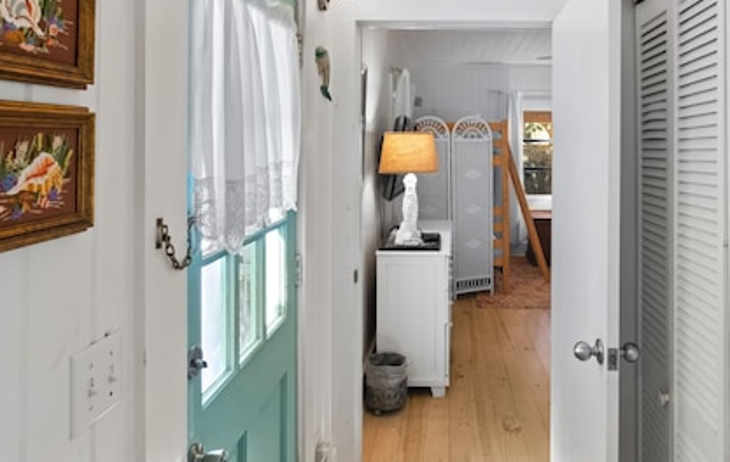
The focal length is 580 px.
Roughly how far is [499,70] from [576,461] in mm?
5276

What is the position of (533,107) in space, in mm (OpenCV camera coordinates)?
(1951, -1430, 6533)

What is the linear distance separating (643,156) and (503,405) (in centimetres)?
201

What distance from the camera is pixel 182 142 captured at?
107 cm

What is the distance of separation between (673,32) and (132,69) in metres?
1.29

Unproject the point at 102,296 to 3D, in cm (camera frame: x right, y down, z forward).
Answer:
(-37, 9, 88)

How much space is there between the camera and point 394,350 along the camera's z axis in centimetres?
350

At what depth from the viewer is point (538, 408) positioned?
3203 mm

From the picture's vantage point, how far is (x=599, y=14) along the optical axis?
1.44 m

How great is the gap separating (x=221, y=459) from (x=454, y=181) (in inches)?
179

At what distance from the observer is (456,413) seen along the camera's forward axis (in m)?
3.22

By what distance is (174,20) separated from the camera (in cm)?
102

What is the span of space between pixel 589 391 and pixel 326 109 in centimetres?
134

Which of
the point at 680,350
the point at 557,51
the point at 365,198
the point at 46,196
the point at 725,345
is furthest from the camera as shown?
the point at 365,198

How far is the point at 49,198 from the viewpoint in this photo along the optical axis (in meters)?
0.74

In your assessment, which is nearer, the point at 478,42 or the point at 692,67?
the point at 692,67

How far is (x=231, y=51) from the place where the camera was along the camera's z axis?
1.26 meters

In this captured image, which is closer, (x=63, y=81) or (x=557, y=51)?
(x=63, y=81)

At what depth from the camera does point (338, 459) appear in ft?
8.31

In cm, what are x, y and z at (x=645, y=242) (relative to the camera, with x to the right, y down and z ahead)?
(85, 3, 170)

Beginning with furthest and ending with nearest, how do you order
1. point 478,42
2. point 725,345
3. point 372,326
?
point 478,42 → point 372,326 → point 725,345

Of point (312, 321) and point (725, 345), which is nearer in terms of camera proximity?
point (725, 345)

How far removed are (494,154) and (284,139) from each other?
15.2 ft
